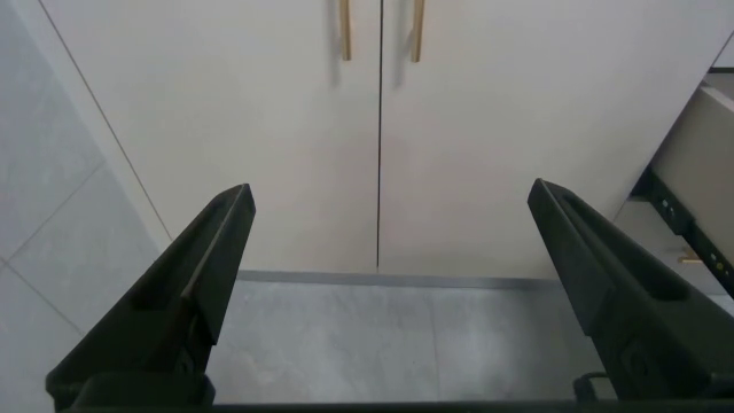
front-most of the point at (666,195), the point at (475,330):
point at (666,195)
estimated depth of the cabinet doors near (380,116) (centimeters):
53
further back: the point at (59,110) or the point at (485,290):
point at (485,290)
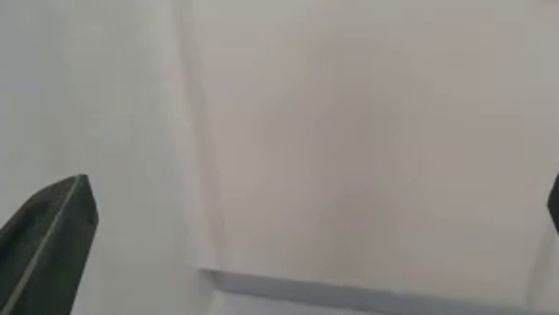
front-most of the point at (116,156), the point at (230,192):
point at (116,156)
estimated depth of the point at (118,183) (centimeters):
61
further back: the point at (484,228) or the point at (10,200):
point at (484,228)
